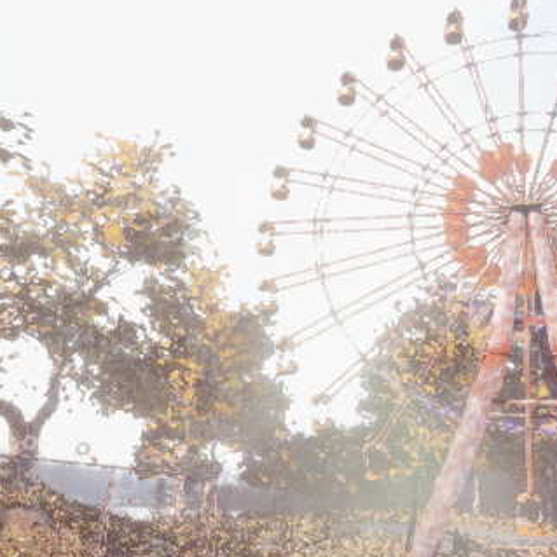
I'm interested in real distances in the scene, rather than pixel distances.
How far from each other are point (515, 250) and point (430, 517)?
64.3 ft

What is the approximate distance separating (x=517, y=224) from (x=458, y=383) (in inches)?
655

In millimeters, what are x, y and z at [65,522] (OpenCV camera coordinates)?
(-13761, 16198, 36486)

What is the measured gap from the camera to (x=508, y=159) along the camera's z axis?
44.0 m

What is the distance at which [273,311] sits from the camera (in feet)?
152

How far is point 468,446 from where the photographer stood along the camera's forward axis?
33.3 m

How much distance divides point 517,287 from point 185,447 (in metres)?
44.5

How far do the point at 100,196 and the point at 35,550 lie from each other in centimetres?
3377

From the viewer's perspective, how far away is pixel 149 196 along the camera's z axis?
5309 cm

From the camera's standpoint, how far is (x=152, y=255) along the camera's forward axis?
169 ft

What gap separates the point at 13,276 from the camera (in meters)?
34.1

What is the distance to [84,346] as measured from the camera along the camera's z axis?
153 feet

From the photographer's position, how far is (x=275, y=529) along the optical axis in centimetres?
6129

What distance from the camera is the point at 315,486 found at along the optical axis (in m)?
54.4

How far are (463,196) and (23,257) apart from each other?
35148 mm

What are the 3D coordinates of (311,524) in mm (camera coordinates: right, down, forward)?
(3929, 28097, 60406)

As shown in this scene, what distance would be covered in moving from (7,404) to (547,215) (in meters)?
42.3

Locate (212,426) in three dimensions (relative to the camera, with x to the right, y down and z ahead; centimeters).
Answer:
(-816, 1934, 7084)
